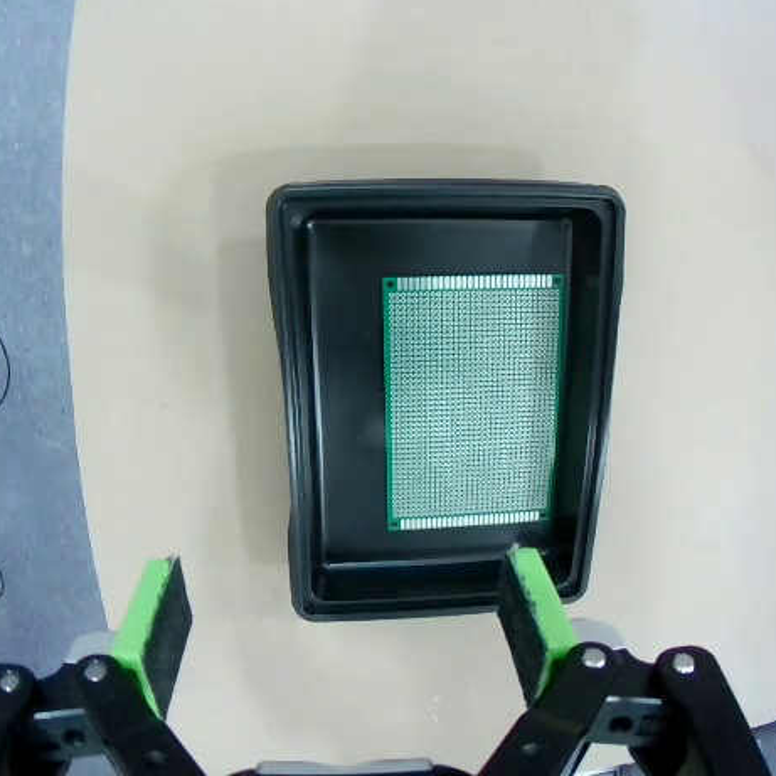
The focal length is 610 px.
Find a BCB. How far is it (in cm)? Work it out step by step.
Location: (472, 404)
Endpoints: (386, 403), (558, 403)
Apparent span = 558 - 386 = 172 px
Real span ≈ 7.9 cm
Distance = focal length · real span / apparent span = 610 · 7.9 / 172 = 28.0 cm
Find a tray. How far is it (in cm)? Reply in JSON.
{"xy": [292, 389], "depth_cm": 23.1}
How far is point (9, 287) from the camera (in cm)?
109.5
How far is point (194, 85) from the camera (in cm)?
22.7
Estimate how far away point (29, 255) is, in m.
1.079
